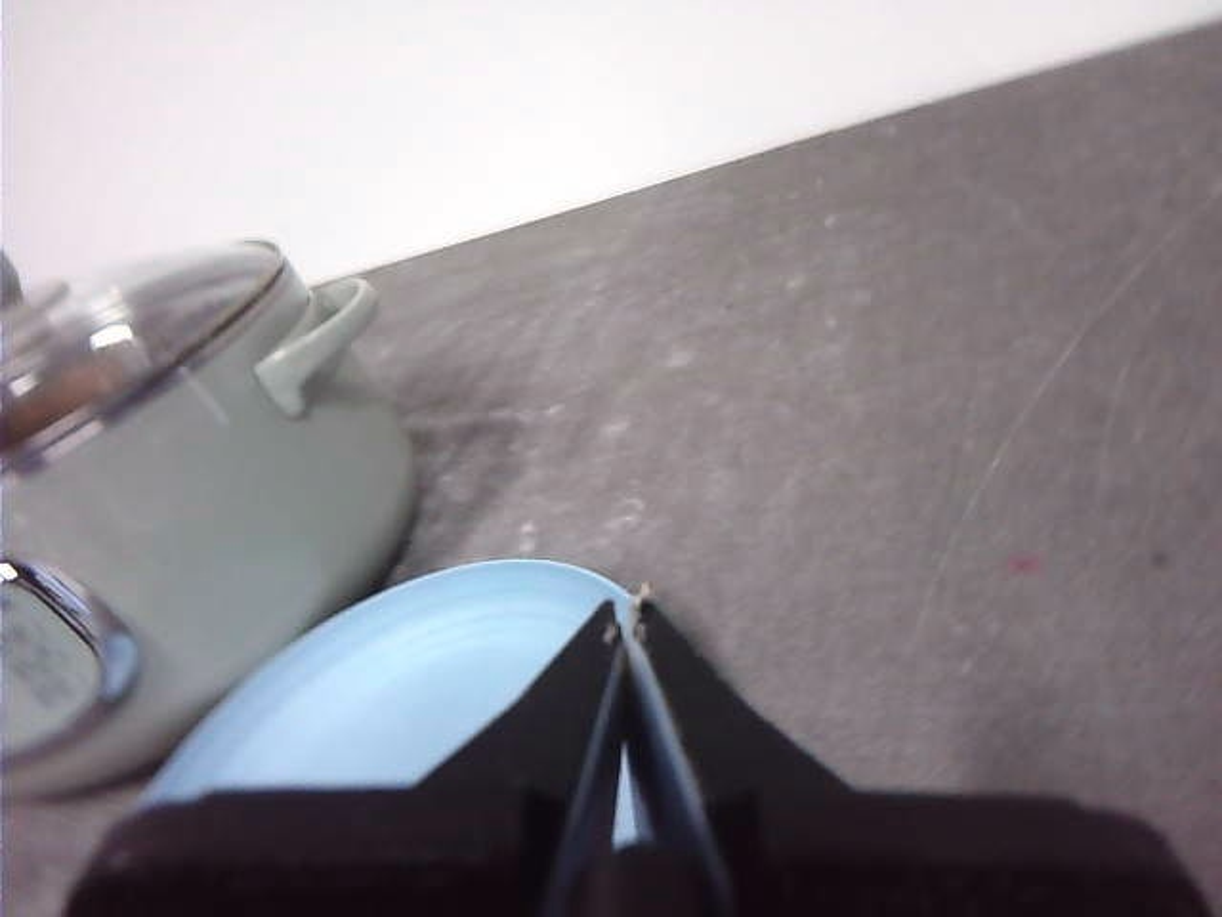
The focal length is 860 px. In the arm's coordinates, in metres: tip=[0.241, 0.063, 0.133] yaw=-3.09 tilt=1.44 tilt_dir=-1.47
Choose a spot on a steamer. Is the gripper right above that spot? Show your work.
Steamer: at (193, 514)
Going straight down, the gripper lands: below the picture
Gap right in the picture ≈ -0.174 m
Gap up in the picture ≈ 0.158 m
Picture right, in the arm's axes = (cos(yaw), sin(yaw)) = (cos(-3.09), sin(-3.09)) = (-0.999, -0.052)
Picture up, in the arm's axes = (-sin(yaw), cos(yaw)) = (0.052, -0.999)
Move = gap right × picture right + gap up × picture up = -0.174 × (-0.999, -0.052) + 0.158 × (0.052, -0.999) = (0.182, -0.149) m
Goal = tip + move = (0.241, 0.063) + (0.182, -0.149) = (0.423, -0.086) m
Distance to move = √(0.182² + (-0.149)²) = 0.235 m
Lined up (within 0.02 m)? 0.235 ≥ 0.02, so no
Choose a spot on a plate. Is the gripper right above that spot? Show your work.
Plate: at (380, 707)
Going straight down, the gripper lands: below the picture
Gap right in the picture ≈ -0.138 m
Gap up in the picture ≈ 0.134 m
Picture right, in the arm's axes = (cos(yaw), sin(yaw)) = (cos(-3.09), sin(-3.09)) = (-0.999, -0.052)
Picture up, in the arm's axes = (-sin(yaw), cos(yaw)) = (0.052, -0.999)
Move = gap right × picture right + gap up × picture up = -0.138 × (-0.999, -0.052) + 0.134 × (0.052, -0.999) = (0.145, -0.127) m
Goal = tip + move = (0.241, 0.063) + (0.145, -0.127) = (0.386, -0.064) m
Distance to move = √(0.145² + (-0.127)²) = 0.193 m
Lined up (within 0.02 m)? 0.193 ≥ 0.02, so no
